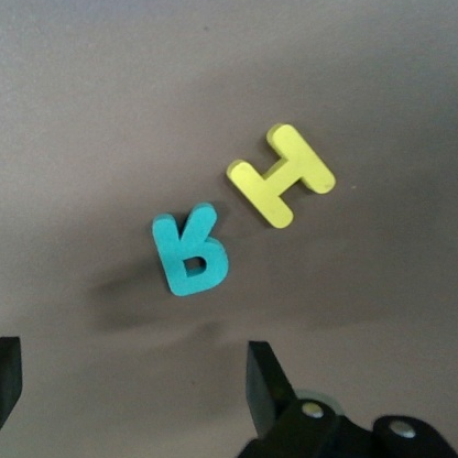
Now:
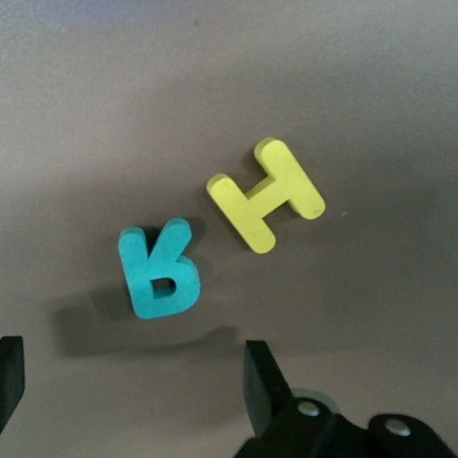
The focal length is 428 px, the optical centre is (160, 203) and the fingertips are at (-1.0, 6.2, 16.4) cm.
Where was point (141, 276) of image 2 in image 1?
[174, 257]
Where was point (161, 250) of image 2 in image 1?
[190, 232]
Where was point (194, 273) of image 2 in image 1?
[221, 251]
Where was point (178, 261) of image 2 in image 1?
[207, 241]
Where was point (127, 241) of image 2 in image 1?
[159, 227]
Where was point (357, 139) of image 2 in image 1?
[359, 118]
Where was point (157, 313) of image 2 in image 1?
[191, 289]
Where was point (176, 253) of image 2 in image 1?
[204, 234]
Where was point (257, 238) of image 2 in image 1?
[275, 214]
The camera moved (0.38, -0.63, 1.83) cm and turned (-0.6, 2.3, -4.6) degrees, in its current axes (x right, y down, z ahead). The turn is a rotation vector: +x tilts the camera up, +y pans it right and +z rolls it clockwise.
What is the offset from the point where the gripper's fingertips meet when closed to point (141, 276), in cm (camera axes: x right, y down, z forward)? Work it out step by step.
Match in image 1: (174, 257)
Lens distortion: small
Corrected for the turn = (174, 257) rotated by (0.6, -2.3, 4.6) degrees = (153, 253)
Parallax in y = 253 - 276 = -23 px
Pixels from centre = 253 - 203 = 50 px
Depth = (focal length × move down - pixels from centre × move ahead) / parallax = (428 × (-0.63) - 50 × 1.83) / (-23) = (-269.64 - 91.5) / (-23) = -361.14 / (-23) = 15.7 cm
Right of the camera = (x - centre x) × depth / focal length = (141 - 160) × 15.7 / 428 = -0.7 cm
Down from the camera = (y - centre y) × depth / focal length = (276 - 203) × 15.7 / 428 = 2.7 cm
From the fingertips = (right, down, depth) - fingertips = (-0.7, 2.7, 15.7) - (-1.0, 6.2, 16.4) = (0.3, -3.5, -0.7) cm
If I closed now, would that point be between the fingertips? no
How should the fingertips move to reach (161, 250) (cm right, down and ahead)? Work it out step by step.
Match in image 1: (190, 232)
Lens distortion: small
Corrected for the turn = (190, 232) rotated by (0.6, -2.3, 4.6) degrees = (171, 229)
Parallax in y = 229 - 250 = -21 px
Pixels from centre = 229 - 203 = 26 px
Depth = (focal length × move down - pixels from centre × move ahead) / parallax = (428 × (-0.63) - 26 × 1.83) / (-21) = (-269.64 - 47.58) / (-21) = -317.22 / (-21) = 15.1 cm
Right of the camera = (x - centre x) × depth / focal length = (161 - 160) × 15.1 / 428 = 0.0 cm
Down from the camera = (y - centre y) × depth / focal length = (250 - 203) × 15.1 / 428 = 1.7 cm
From the fingertips = (right, down, depth) - fingertips = (0.0, 1.7, 15.1) - (-1.0, 6.2, 16.4) = (1.0, -4.5, -1.3) cm
If I closed now, would that point be between the fingertips? no
